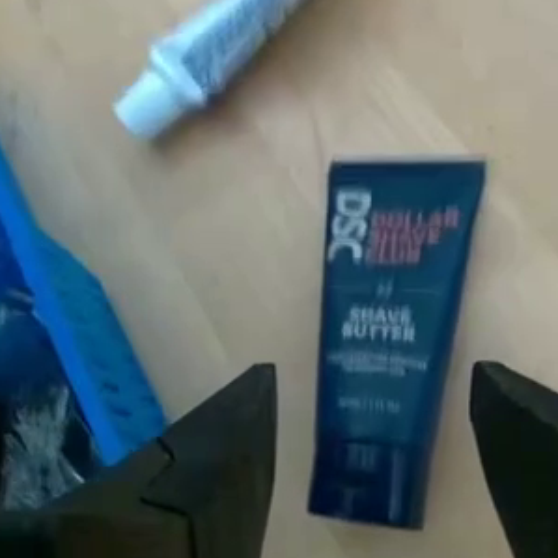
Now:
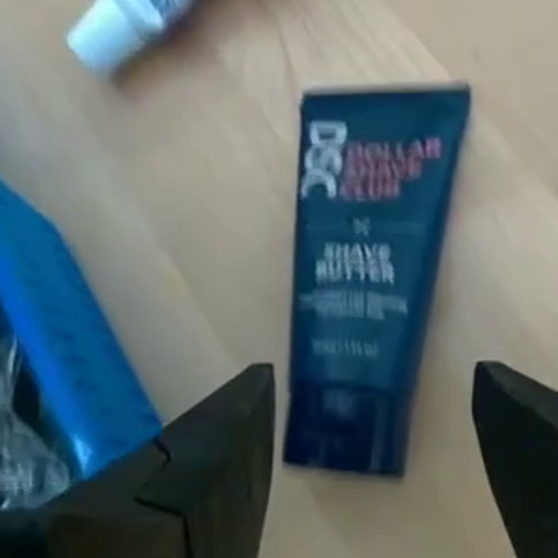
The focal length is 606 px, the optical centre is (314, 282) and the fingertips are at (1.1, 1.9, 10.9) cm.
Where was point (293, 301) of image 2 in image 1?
[320, 358]
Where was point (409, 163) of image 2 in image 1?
[429, 231]
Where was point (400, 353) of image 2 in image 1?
[419, 408]
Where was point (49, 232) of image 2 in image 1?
[94, 287]
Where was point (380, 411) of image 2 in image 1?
[399, 462]
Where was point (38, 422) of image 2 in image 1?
[87, 469]
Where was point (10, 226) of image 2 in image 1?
[61, 281]
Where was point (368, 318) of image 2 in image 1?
[390, 375]
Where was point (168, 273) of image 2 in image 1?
[202, 327]
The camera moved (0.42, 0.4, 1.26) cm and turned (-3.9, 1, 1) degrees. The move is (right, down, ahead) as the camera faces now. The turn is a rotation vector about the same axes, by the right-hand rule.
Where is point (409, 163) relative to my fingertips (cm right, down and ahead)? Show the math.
In image 1: (429, 231)
Lens distortion: small
Without the rotation = (429, 231) rotated by (3.9, -1, -1) degrees = (418, 187)
Parallax in y = 187 - 163 = 24 px
Pixels from centre = 187 - 282 = -95 px
Depth = (focal length * move down - pixels from centre * move ahead) / parallax = (606 * 0.4 - (-95) * 1.26) / 24 = (242.4 - (-119.7)) / 24 = 362.1 / 24 = 15.1 cm
Right of the camera = (x - centre x) * depth / focal length = (409 - 314) * 15.1 / 606 = 2.4 cm
Down from the camera = (y - centre y) * depth / focal length = (163 - 282) * 15.1 / 606 = -3.0 cm
Offset = (right, down, depth) - fingertips = (2.4, -3.0, 15.1) - (1.1, 1.9, 10.9) = (1.3, -4.9, 4.2) cm
Would closing now pinch that exact spot? no
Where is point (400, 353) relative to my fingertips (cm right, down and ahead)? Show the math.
In image 1: (419, 408)
Lens distortion: small
Without the rotation = (419, 408) rotated by (3.9, -1, -1) degrees = (409, 363)
Parallax in y = 363 - 353 = 10 px
Pixels from centre = 363 - 282 = 81 px
Depth = (focal length * move down - pixels from centre * move ahead) / parallax = (606 * 0.4 - 81 * 1.26) / 10 = (242.4 - 102.06) / 10 = 140.34 / 10 = 14.0 cm
Right of the camera = (x - centre x) * depth / focal length = (400 - 314) * 14.0 / 606 = 2.0 cm
Down from the camera = (y - centre y) * depth / focal length = (353 - 282) * 14.0 / 606 = 1.6 cm
Offset = (right, down, depth) - fingertips = (2.0, 1.6, 14.0) - (1.1, 1.9, 10.9) = (0.9, -0.3, 3.1) cm
Would closing now pinch that exact spot? no
